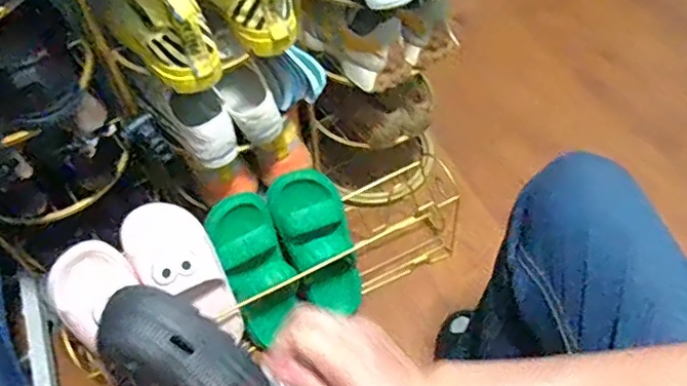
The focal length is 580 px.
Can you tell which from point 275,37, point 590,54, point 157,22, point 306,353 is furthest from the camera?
point 590,54

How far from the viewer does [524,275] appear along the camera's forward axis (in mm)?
598

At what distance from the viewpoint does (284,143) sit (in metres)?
0.887

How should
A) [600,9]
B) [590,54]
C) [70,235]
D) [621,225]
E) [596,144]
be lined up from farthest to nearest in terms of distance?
1. [600,9]
2. [590,54]
3. [596,144]
4. [70,235]
5. [621,225]

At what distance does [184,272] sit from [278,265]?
5.80 inches

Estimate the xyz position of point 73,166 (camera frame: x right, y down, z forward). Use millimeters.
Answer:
(-347, -34, 748)

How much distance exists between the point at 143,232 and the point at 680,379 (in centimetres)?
66.8

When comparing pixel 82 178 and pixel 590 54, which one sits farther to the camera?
pixel 590 54

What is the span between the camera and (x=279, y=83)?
2.770 feet

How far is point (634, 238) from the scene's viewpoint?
556 millimetres

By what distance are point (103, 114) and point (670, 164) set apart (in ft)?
3.388

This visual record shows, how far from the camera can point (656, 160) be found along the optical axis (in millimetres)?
1157

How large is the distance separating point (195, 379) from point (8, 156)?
45.8 centimetres

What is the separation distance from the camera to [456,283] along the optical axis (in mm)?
1079

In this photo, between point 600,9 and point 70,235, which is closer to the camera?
point 70,235

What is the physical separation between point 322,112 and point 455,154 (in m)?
0.306

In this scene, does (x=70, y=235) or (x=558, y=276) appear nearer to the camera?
(x=558, y=276)

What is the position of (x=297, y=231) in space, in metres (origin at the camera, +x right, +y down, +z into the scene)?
(-0.072, 0.061, 0.918)

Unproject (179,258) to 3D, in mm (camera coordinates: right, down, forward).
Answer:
(-227, 90, 809)

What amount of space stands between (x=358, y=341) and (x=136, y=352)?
157 mm

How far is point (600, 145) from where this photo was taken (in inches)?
46.96

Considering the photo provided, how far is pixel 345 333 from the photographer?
1.388 feet

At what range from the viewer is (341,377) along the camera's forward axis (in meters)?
0.409
